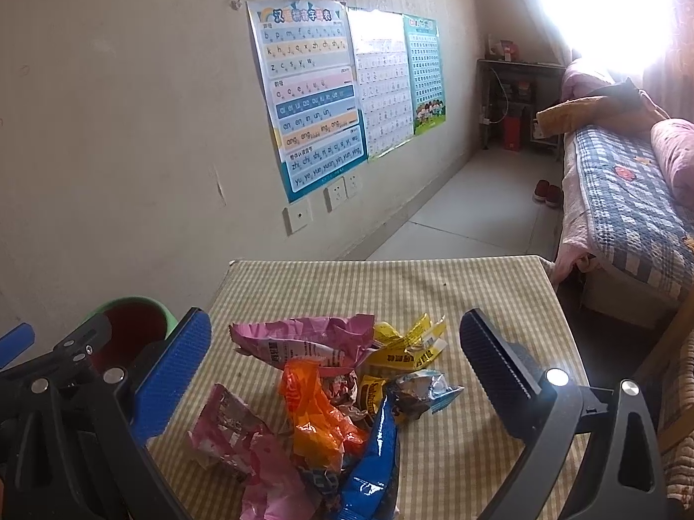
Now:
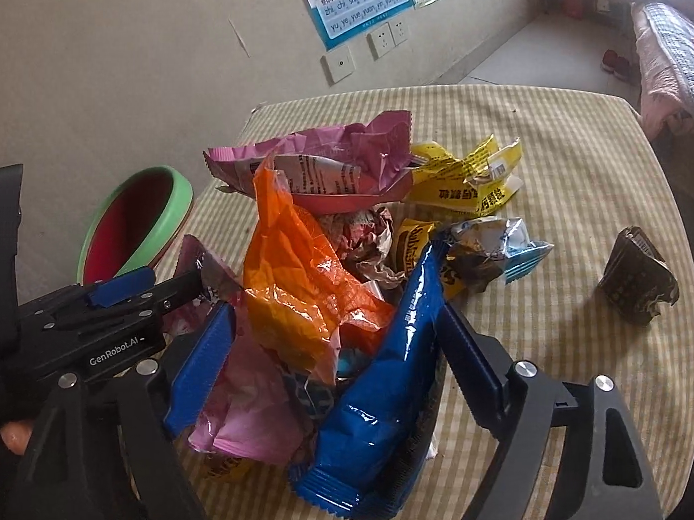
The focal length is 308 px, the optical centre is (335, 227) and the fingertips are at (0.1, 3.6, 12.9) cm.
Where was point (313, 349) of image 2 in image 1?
[329, 454]
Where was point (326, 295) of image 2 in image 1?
[334, 427]
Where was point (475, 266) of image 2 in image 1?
[412, 405]
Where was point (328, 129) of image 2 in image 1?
[318, 318]
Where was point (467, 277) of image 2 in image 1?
[407, 411]
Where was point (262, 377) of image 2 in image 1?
[286, 477]
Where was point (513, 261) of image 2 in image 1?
[436, 401]
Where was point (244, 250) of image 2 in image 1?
[239, 389]
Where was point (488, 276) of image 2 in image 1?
[420, 410]
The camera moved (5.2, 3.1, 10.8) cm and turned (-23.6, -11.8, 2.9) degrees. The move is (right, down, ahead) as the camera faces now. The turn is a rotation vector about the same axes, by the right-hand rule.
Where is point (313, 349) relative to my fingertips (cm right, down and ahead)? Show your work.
Match in image 1: (329, 454)
Lens distortion: large, but it mostly cancels out here
Without the rotation = (329, 454) rotated by (23.6, 11.8, -2.9) degrees = (396, 298)
Parallax in x = 396 − 313 = 83 px
Pixels from centre = 396 − 335 = 61 px
Depth = (focal length × move right − pixels from centre × move ahead) / parallax = (308 × 5.2 − 61 × 10.8) / 83 = (1601.6 − 658.8) / 83 = 942.8 / 83 = 11.4 cm
Right of the camera ≈ -0.9 cm
Down from the camera ≈ 4.8 cm
From the fingertips = (right, down, depth) − fingertips = (-0.9, 4.8, 11.4) − (0.1, 3.6, 12.9) = (-1.0, 1.2, -1.5) cm
Is that point where the fingertips would close? yes
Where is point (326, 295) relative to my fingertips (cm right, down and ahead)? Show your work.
Match in image 1: (334, 427)
Lens distortion: large, but it mostly cancels out here
Without the rotation = (334, 427) rotated by (23.6, 11.8, -2.9) degrees = (400, 278)
Parallax in x = 400 − 326 = 74 px
Pixels from centre = 400 − 335 = 65 px
Depth = (focal length × move right − pixels from centre × move ahead) / parallax = (308 × 5.2 − 65 × 10.8) / 74 = (1601.6 − 702) / 74 = 899.6 / 74 = 12.2 cm
Right of the camera = (x − centre x) × depth / focal length = (326 − 335) × 12.2 / 308 = -0.4 cm
Down from the camera = (y − centre y) × depth / focal length = (295 − 227) × 12.2 / 308 = 2.7 cm
From the fingertips = (right, down, depth) − fingertips = (-0.4, 2.7, 12.2) − (0.1, 3.6, 12.9) = (-0.5, -0.9, -0.7) cm
Is that point where the fingertips would close? maybe
